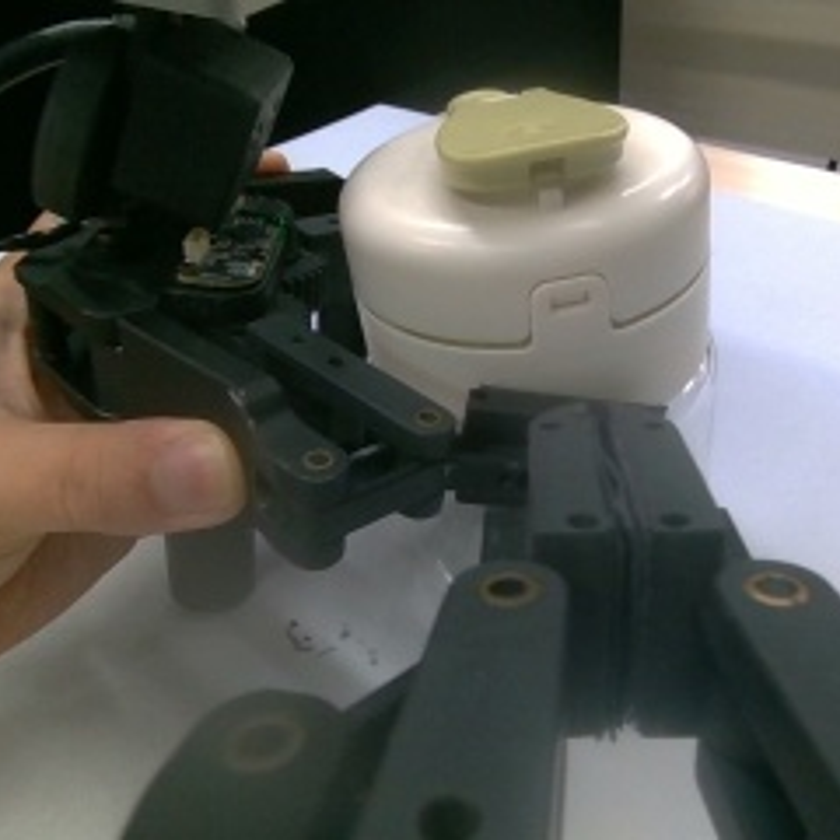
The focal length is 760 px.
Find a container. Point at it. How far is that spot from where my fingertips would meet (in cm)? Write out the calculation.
Where the fingertips would meet: at (590, 477), depth ≈ 11.2 cm
Container: at (526, 246), depth ≈ 13.4 cm
Ahead = object depth - fingertip depth = 13.4 - 11.2 = 2.2 cm
Right of the fingertips ≈ -0.9 cm
Down from the fingertips ≈ -3.9 cm
Distance = √(ahead² + right² + down²) = √(2.2² + (-0.9)² + (-3.9)²) = 4.6 cm
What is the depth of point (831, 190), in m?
0.439
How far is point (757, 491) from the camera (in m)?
0.235
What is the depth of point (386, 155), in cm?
16.4
